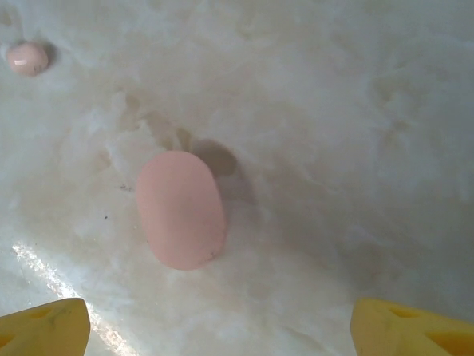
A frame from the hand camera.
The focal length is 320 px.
Coming at the lone pink bud from the side nearest the gripper: is that from the left or right in the image?
Answer: Right
If the robot grabbed at the view's centre and missed the lone pink bud, which way should the next attempt move, left or right?
Answer: Left
